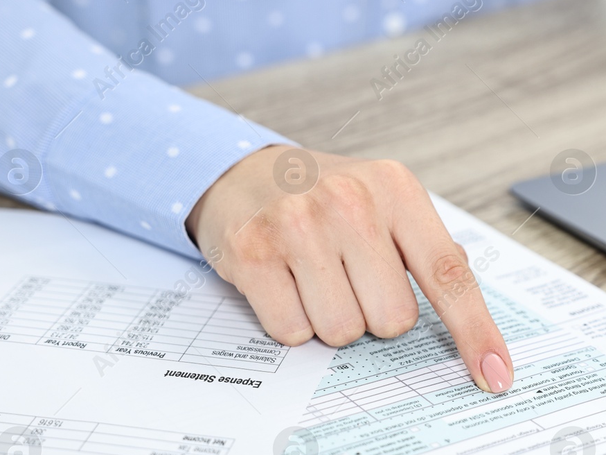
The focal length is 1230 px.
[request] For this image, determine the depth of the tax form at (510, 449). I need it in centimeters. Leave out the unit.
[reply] 43.0
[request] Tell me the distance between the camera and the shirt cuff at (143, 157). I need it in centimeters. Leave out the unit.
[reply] 55.5
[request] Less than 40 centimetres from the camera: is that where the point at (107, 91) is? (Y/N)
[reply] N
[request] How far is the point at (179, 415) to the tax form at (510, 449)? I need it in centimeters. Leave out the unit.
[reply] 12.0
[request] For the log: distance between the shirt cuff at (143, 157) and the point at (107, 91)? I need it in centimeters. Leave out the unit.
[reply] 4.1
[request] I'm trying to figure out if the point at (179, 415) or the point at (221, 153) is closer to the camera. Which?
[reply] point at (179, 415)
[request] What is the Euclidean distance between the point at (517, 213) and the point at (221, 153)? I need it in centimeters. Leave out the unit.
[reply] 14.4
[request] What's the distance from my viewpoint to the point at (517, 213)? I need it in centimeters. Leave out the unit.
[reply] 59.1
